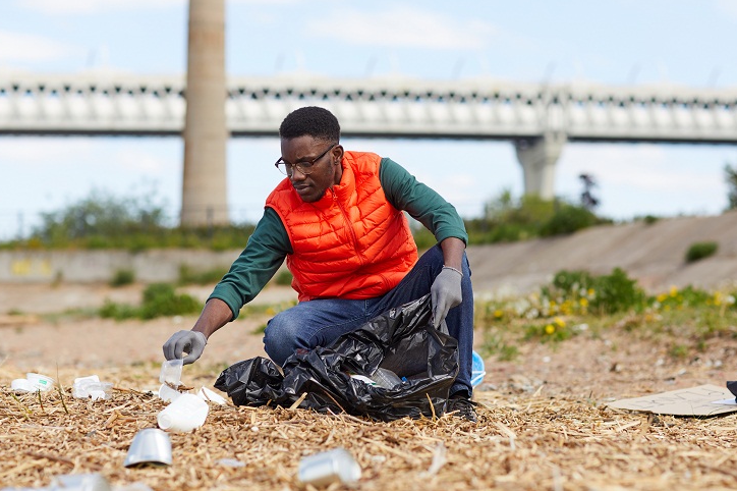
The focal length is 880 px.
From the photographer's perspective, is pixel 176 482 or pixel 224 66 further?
pixel 224 66

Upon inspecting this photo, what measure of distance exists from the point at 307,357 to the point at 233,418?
1.42 ft

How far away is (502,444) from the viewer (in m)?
3.18

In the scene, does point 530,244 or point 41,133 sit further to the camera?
point 41,133

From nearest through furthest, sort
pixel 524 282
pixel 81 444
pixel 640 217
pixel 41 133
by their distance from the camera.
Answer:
pixel 81 444 → pixel 524 282 → pixel 640 217 → pixel 41 133

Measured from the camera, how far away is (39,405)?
4214 millimetres

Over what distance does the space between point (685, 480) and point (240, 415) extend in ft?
6.12

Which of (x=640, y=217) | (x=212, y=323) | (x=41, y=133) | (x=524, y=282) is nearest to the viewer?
(x=212, y=323)

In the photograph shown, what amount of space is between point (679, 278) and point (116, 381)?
439 inches

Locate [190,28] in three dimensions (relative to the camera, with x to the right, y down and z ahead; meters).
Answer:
(-4.90, -5.99, 24.29)

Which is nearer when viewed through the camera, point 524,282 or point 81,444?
point 81,444

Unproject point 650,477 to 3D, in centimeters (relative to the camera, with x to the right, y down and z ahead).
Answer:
(84, 69, 260)

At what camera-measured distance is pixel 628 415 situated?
173 inches

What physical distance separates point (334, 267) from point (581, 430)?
1.37 metres

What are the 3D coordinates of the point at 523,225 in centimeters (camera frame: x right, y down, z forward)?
(431, -55, 2435)

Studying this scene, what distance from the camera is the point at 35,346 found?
10867mm

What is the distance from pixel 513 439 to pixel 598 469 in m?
0.48

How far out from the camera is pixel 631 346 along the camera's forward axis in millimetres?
7546

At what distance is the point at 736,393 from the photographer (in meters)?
4.68

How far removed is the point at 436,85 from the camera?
139 feet

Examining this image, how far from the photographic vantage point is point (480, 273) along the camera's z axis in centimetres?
2098

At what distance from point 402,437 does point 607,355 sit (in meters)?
4.45

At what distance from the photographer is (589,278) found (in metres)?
9.62
